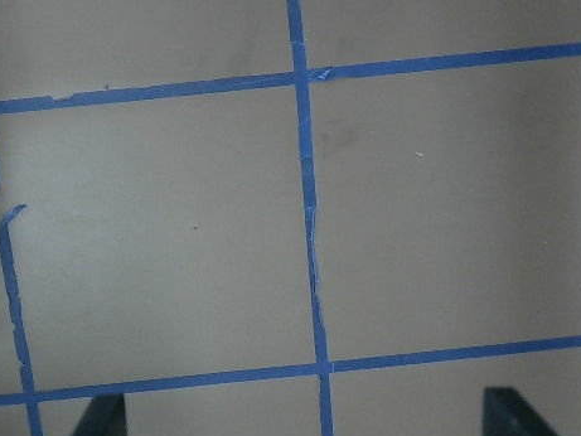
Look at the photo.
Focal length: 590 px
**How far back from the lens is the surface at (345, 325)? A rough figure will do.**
The surface at (345, 325) sits about 0.49 m away.

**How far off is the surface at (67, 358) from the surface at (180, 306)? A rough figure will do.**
Best guess: 0.10 m.

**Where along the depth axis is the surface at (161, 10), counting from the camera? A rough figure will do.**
It's 0.43 m away.

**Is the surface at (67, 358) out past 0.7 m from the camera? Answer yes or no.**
no

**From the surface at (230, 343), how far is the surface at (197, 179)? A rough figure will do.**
~0.14 m

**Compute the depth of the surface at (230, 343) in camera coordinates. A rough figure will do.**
It's 0.48 m away.

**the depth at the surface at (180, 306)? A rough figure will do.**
Its depth is about 0.47 m.

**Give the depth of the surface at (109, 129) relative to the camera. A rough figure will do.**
Approximately 0.44 m.

